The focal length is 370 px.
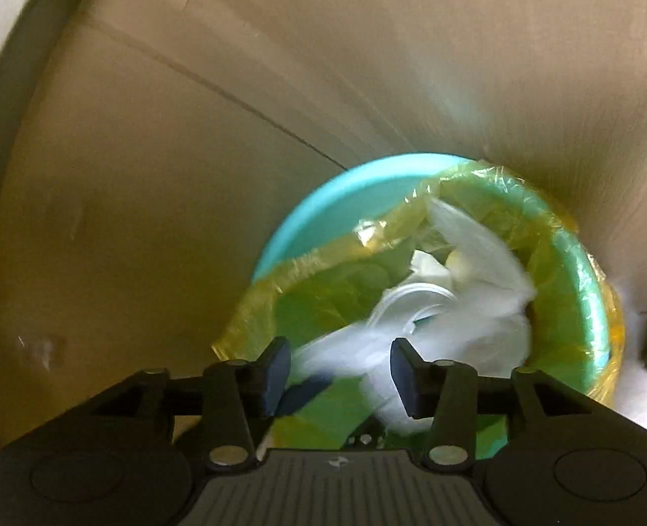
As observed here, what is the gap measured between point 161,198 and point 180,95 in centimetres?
7.4

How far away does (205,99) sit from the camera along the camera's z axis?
0.23 m

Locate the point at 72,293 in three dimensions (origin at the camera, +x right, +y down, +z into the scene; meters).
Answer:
(-0.181, 0.022, 0.222)

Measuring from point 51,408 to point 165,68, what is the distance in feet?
0.93

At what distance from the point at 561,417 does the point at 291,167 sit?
0.974ft

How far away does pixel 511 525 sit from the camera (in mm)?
38

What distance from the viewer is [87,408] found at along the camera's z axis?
0.07 m

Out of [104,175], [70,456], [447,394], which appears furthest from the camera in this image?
[104,175]

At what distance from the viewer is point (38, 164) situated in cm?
17.0

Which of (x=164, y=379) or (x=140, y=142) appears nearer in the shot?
(x=164, y=379)

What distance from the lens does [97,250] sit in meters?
0.23

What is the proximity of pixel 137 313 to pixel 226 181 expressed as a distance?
0.425 ft

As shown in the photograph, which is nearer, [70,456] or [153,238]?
[70,456]

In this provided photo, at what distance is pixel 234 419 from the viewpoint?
0.230 ft

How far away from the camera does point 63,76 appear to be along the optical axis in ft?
0.51

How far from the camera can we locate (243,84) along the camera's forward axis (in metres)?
0.24

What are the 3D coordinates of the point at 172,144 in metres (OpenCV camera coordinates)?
(-0.105, -0.082, 0.234)
